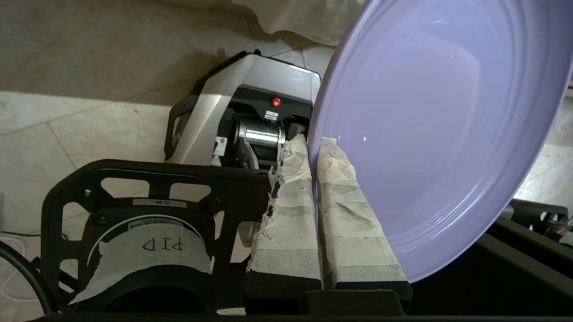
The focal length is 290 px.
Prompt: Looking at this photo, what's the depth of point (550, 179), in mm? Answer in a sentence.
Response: Point (550, 179) lies at roughly 2095 millimeters from the camera.

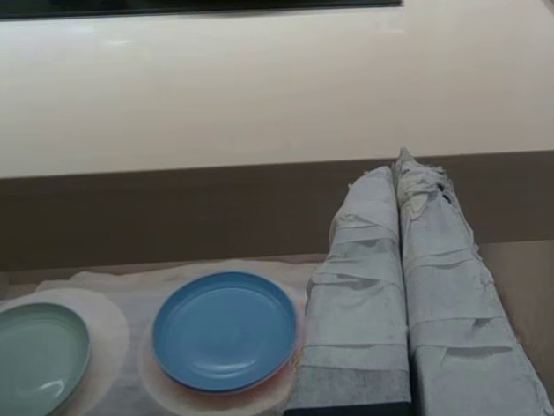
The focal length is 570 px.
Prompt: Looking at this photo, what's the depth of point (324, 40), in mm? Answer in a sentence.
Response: Point (324, 40) lies at roughly 531 millimeters from the camera.

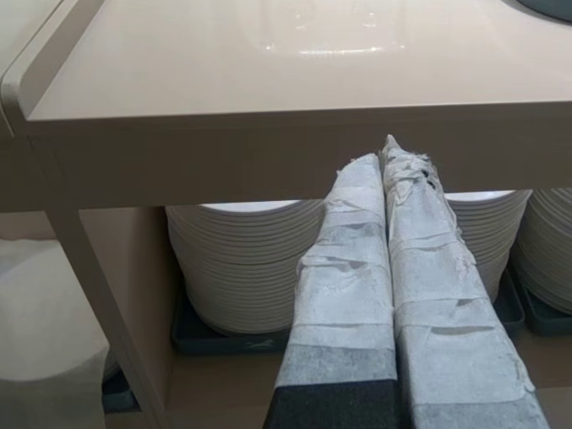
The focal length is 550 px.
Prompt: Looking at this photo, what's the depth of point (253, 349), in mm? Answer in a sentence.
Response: Point (253, 349) lies at roughly 820 millimeters from the camera.

